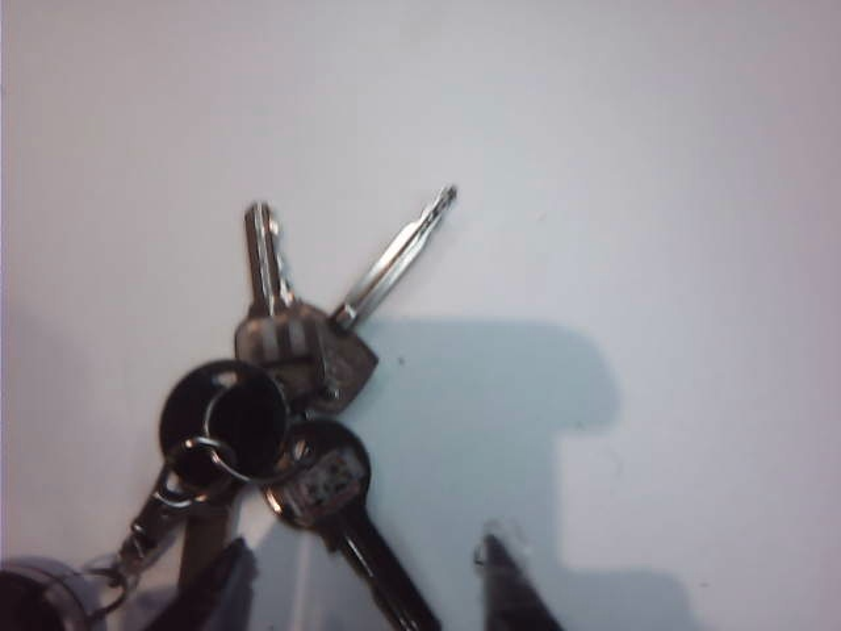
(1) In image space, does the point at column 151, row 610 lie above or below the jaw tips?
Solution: below
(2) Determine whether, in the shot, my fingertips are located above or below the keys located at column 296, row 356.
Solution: below
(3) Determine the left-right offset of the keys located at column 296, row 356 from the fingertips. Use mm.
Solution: 20 left
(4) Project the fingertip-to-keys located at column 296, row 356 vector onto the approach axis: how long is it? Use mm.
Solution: 43
